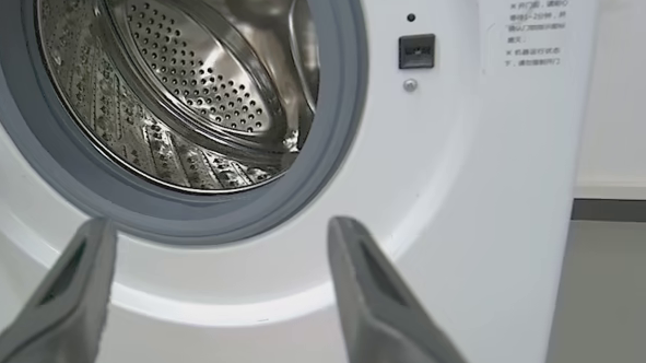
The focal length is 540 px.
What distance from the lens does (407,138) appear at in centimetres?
41.0

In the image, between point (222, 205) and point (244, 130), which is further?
point (244, 130)

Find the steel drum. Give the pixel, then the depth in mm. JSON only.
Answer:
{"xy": [183, 44], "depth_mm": 804}

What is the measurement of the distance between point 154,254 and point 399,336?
1.509ft

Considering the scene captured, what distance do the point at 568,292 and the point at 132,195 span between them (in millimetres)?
681

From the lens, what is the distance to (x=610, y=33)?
2.934 ft

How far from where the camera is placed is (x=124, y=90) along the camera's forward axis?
811mm

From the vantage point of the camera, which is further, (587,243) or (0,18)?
(587,243)

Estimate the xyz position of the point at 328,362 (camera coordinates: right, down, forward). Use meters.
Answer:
(0.003, 0.168, 0.508)

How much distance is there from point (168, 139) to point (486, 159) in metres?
0.542

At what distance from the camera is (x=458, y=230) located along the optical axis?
417mm

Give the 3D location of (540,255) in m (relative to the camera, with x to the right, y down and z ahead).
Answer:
(0.150, 0.053, 0.416)

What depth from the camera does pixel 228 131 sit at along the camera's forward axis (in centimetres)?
85.4

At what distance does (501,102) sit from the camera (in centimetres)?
36.8

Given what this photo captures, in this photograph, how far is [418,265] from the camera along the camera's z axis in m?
0.436

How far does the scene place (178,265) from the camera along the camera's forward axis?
0.507m

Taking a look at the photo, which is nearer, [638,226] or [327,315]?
[327,315]

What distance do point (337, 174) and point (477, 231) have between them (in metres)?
0.109
